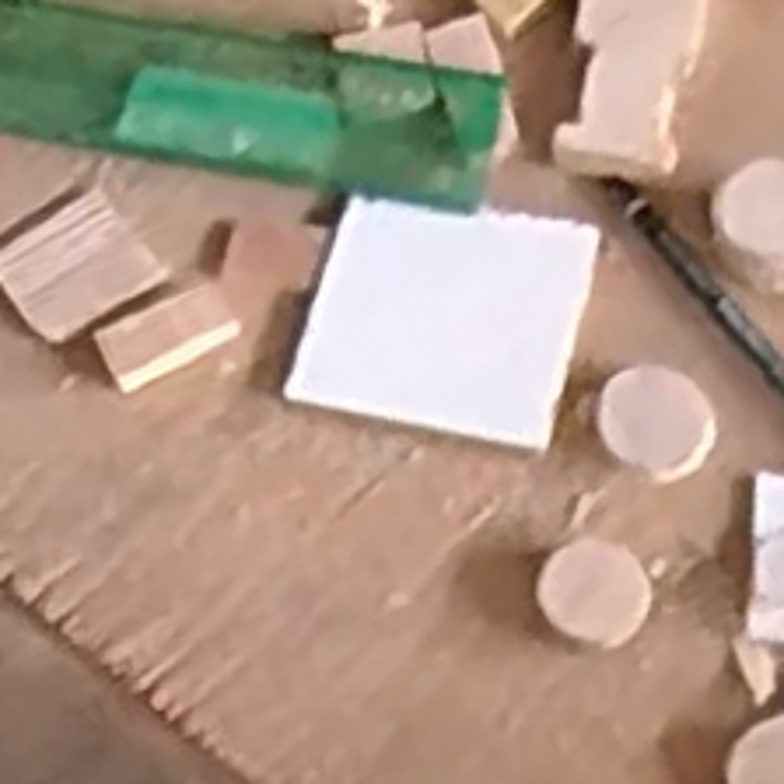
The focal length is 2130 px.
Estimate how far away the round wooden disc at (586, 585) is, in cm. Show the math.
Endpoints: (534, 592), (653, 592)
Physical size ~ 3.2 cm
Size in the image = 653 - 534 = 119 px
Depth = focal length * physical size / size in the image = 2130 * 3.2 / 119 = 57.3 cm
